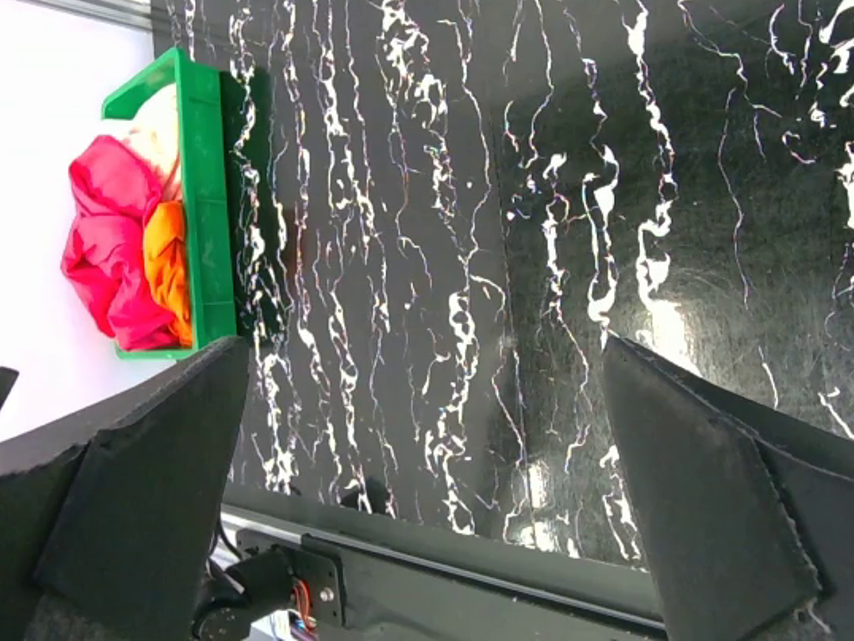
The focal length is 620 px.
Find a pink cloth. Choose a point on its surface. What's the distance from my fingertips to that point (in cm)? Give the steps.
Where the fingertips would meet: pixel (422, 348), depth: about 14.9 cm
Pink cloth: pixel (115, 188), depth: about 75.0 cm
Ahead = object depth - fingertip depth = 75.0 - 14.9 = 60.1 cm
Right of the fingertips: about -38.1 cm
Down from the fingertips: about -11.5 cm
Straight-line distance = sqrt(ahead^2 + right^2 + down^2) = sqrt(60.1^2 + (-38.1)^2 + (-11.5)^2) = 72.1 cm
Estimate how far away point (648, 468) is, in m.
0.118
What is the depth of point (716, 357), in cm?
38.0
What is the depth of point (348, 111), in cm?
61.4
